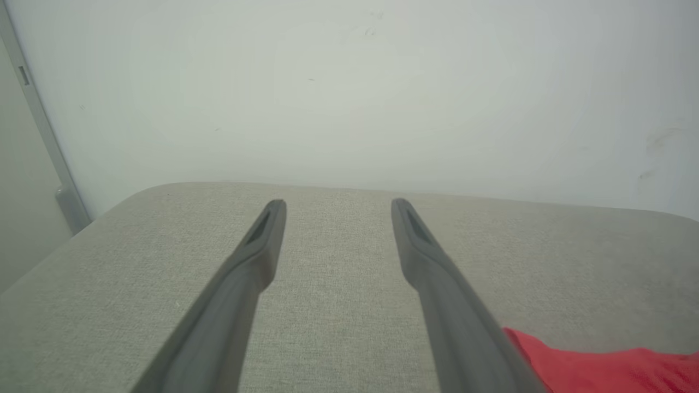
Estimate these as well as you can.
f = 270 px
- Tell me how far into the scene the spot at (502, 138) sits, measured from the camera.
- 0.603 m
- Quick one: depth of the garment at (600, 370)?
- 0.209 m
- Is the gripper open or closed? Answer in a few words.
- It is open
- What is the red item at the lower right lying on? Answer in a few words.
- A grey fabric-like surface
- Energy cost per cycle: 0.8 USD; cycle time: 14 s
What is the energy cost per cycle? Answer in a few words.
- 0.8 USD
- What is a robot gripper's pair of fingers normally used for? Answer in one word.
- Grasping
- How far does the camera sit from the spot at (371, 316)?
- 0.244 m
